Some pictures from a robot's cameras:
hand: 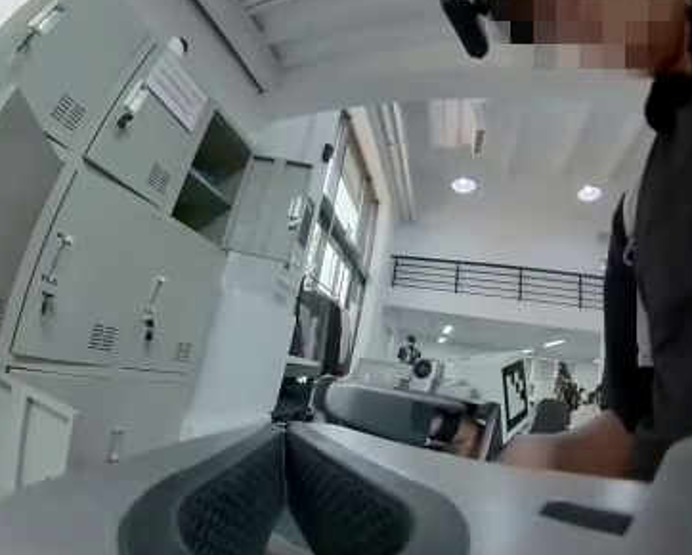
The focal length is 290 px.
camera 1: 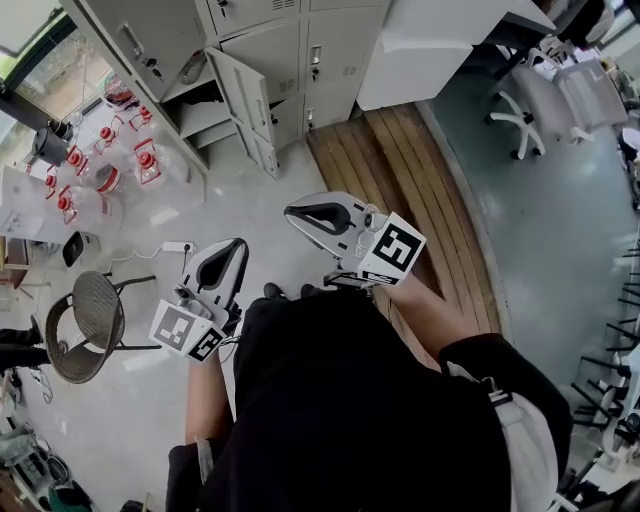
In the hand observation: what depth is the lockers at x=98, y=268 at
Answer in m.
0.523 m
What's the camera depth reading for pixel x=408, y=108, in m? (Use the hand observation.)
4.133 m
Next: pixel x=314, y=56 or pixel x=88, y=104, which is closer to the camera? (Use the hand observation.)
Pixel x=88, y=104
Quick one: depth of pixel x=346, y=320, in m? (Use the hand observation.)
3.048 m
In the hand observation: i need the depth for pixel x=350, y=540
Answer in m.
0.069 m
